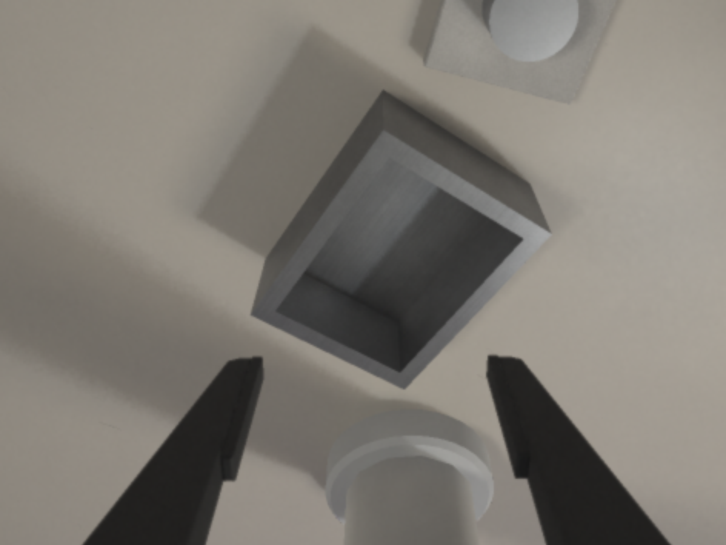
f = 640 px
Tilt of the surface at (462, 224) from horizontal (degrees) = 0
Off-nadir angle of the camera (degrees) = 36
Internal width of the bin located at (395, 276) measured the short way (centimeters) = 5.9
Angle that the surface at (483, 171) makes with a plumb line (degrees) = 0
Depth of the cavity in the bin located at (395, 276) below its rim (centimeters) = 3.2
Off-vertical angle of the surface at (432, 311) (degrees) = 0
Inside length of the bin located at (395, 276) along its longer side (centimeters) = 8.0
